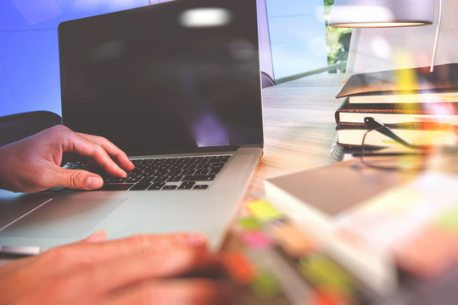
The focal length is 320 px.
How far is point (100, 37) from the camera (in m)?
0.71
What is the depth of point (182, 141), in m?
0.65
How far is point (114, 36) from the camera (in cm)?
68.7
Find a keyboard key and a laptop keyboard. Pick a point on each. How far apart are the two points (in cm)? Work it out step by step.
Keyboard key: pixel (198, 178), depth ~ 49.4 cm
Laptop keyboard: pixel (163, 174), depth ~ 54.1 cm
Difference in the image plane ~ 6.5 cm
Depth difference = 54.1 - 49.4 = 4.7 cm
Straight-line distance = sqrt(difference in the image plane**2 + depth difference**2) = sqrt(6.5**2 + 4.7**2) = 8.0 cm
